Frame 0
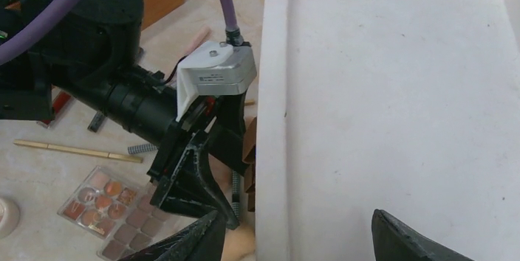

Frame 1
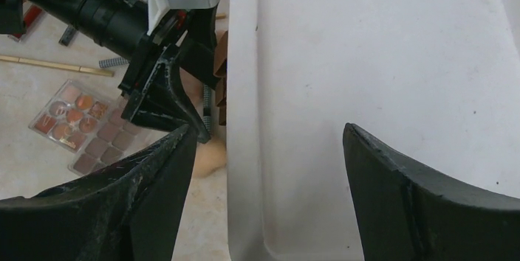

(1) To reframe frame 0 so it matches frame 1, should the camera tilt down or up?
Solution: down
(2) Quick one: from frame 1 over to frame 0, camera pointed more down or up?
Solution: up
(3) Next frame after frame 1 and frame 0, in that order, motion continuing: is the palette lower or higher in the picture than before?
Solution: lower
